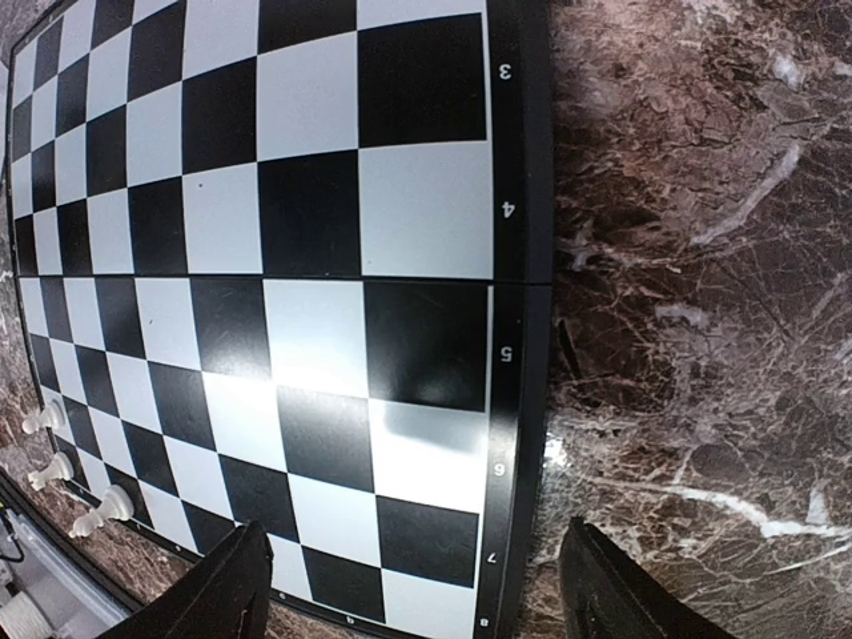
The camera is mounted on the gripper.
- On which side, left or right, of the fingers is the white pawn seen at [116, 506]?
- Left.
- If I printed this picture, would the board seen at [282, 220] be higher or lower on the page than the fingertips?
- Higher.
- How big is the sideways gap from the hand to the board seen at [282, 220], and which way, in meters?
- Left 0.036 m.
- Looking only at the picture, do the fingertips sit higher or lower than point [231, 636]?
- Higher.
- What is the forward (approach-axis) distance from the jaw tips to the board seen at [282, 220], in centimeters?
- 5.5 cm.
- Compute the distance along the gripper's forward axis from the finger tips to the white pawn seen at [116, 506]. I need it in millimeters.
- 61 mm.
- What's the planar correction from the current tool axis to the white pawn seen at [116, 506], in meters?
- Left 0.148 m and down 0.074 m.
